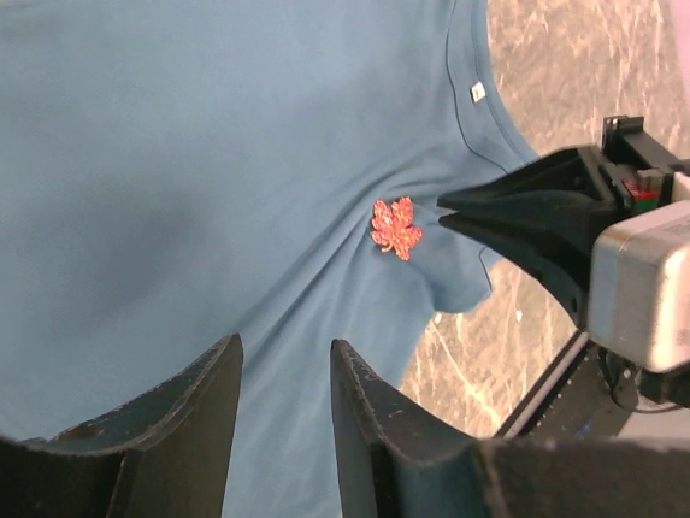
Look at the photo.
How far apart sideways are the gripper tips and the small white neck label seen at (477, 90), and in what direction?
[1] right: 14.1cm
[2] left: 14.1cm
[1] right: 14.1cm
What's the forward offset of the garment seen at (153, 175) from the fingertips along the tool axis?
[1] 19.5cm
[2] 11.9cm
[2] 11.9cm
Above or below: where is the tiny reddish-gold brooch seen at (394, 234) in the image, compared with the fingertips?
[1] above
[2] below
[1] above
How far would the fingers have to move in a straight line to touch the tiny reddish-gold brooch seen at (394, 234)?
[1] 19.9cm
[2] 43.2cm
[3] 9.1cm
[1] 19.9cm
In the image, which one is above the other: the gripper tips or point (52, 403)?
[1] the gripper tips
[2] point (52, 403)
[1] the gripper tips
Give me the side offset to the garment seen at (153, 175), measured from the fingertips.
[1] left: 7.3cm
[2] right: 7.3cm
[1] left: 7.3cm
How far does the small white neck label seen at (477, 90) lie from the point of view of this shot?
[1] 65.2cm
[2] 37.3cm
[2] 37.3cm
